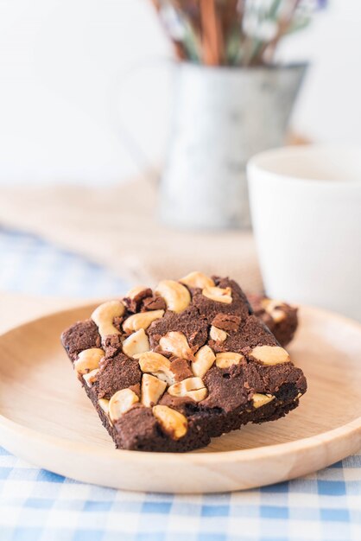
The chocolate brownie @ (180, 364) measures seven centimetres across.
